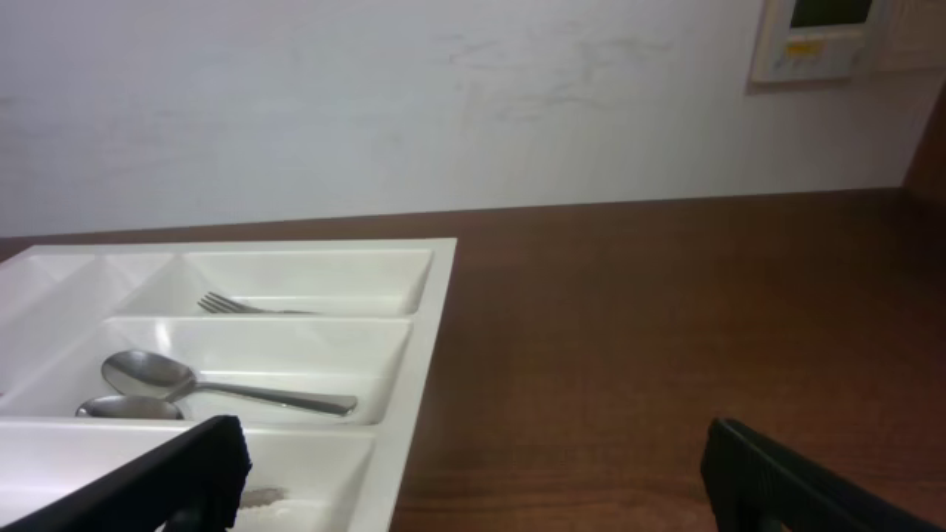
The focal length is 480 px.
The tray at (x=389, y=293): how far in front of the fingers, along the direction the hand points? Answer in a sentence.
The approach-axis offset between the TCP and the tray at (x=389, y=293) is 12.7 inches.
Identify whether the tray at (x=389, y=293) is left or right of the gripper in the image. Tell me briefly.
Measured against the claw, the tray at (x=389, y=293) lies left.
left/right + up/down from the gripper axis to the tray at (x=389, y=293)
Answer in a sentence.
Move the gripper 3.0 inches to the left and 5.5 inches down.
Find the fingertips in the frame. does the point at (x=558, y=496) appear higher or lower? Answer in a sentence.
The point at (x=558, y=496) is lower in the frame.
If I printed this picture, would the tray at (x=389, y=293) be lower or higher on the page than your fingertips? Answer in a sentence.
The tray at (x=389, y=293) is higher in the picture.
